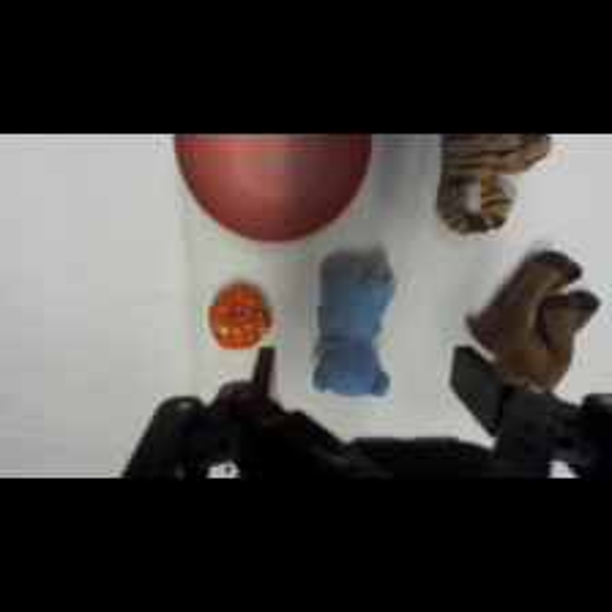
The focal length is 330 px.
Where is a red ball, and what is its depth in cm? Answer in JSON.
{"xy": [239, 315], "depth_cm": 35.2}
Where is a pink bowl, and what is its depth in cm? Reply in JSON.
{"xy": [274, 181], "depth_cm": 34.6}
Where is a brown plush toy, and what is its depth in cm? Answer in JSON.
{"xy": [536, 318], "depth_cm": 37.4}
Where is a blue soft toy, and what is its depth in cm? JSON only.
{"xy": [353, 326], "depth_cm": 35.0}
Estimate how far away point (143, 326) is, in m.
0.410
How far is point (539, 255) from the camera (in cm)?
35.7
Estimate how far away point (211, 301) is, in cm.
39.8
